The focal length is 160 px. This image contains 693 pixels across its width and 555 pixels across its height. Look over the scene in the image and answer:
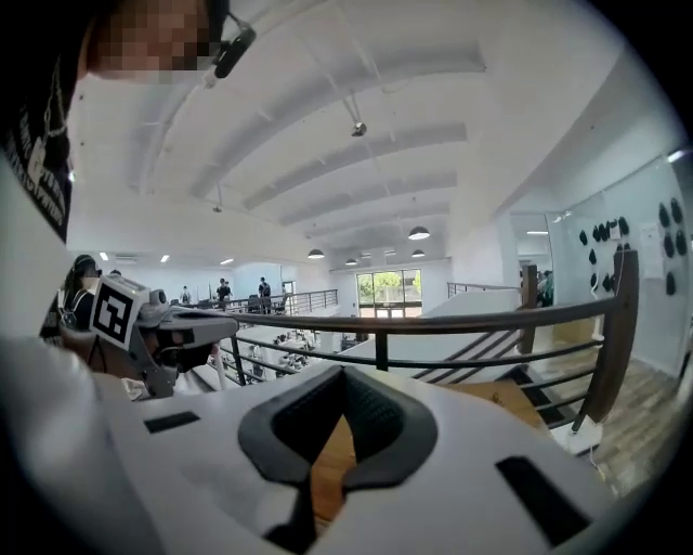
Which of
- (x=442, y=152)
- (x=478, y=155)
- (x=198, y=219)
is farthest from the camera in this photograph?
(x=198, y=219)

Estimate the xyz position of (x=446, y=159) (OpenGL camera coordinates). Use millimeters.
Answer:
(2252, 2755, -2808)

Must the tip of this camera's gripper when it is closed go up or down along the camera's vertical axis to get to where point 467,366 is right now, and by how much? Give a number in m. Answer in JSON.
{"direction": "down", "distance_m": 0.342}

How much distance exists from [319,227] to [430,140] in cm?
455.6

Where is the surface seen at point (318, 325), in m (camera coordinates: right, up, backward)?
(-0.153, -0.242, -0.910)

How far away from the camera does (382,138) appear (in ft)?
7.984

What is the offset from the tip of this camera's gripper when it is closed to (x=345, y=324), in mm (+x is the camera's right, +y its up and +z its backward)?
(8, -164, -735)

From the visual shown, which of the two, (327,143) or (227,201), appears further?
(227,201)

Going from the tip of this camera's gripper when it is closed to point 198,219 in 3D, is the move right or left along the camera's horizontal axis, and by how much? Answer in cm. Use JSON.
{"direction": "left", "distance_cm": 371.9}

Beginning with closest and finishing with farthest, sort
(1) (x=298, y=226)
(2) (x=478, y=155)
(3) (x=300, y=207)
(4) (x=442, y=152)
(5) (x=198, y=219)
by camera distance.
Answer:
(2) (x=478, y=155) < (4) (x=442, y=152) < (5) (x=198, y=219) < (3) (x=300, y=207) < (1) (x=298, y=226)

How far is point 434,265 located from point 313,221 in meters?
4.858

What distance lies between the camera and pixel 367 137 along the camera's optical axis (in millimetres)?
2414

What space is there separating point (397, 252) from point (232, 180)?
5.922m

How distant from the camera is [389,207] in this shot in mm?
4899

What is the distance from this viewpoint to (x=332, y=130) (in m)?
2.219

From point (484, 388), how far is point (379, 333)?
533 millimetres

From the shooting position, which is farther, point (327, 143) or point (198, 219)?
point (198, 219)

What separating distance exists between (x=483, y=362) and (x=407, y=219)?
5.491 m

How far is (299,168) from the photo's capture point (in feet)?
10.354

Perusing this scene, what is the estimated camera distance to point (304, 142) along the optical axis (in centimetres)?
241.2

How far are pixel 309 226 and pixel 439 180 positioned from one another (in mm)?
4406

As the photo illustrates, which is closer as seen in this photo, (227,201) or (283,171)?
(283,171)

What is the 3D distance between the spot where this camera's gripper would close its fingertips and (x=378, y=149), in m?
3.737

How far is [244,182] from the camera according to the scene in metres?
3.156

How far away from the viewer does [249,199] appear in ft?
13.362

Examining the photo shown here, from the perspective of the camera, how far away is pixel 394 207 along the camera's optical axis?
192.57 inches

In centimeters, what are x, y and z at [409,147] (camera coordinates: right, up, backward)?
(120.0, 253.6, -244.4)
